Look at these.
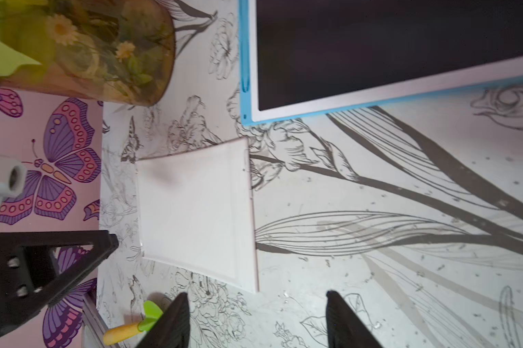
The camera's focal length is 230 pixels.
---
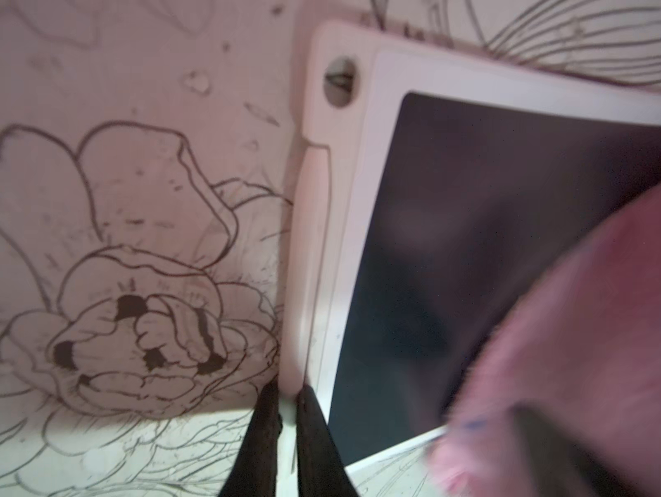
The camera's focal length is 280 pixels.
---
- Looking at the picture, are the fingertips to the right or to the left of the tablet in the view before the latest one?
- left
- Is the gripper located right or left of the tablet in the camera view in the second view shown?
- left
